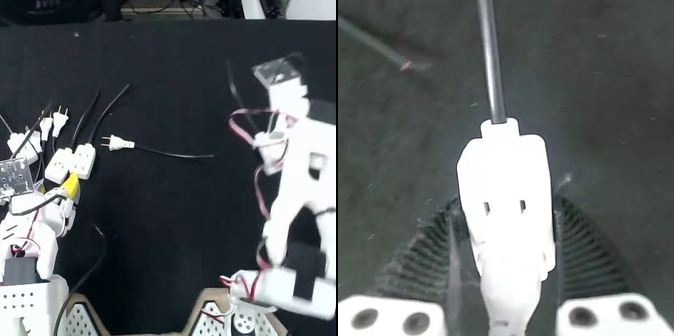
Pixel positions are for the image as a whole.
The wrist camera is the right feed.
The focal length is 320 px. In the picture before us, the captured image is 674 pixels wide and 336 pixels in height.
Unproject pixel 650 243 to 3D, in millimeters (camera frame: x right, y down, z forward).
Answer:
(107, 56, 231)

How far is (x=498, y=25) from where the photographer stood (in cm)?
18.3

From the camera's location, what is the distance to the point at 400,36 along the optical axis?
0.599 ft

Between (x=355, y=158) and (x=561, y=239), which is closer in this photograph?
(x=561, y=239)

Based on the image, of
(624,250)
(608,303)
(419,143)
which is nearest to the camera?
(608,303)

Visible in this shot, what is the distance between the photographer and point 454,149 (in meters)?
0.202

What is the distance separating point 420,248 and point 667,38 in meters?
0.186

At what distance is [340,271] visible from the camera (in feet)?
0.738

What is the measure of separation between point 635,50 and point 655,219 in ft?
0.388

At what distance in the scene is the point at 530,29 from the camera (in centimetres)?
18.5

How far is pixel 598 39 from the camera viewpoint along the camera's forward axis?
7.41 inches

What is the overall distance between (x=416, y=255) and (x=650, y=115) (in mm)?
172

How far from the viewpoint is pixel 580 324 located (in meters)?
0.075

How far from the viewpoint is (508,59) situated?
0.618 feet

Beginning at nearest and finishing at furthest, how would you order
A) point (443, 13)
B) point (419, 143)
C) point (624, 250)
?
1. point (443, 13)
2. point (419, 143)
3. point (624, 250)

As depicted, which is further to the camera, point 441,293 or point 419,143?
point 419,143

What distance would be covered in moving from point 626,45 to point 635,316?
0.541ft

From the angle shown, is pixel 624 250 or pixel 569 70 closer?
pixel 569 70

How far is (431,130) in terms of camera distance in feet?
0.650

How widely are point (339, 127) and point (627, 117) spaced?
0.587ft

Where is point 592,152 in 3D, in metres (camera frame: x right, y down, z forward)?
(0.058, -0.010, 0.209)

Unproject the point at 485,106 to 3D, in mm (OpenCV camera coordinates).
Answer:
(-12, -38, 196)

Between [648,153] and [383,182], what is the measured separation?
0.576 feet
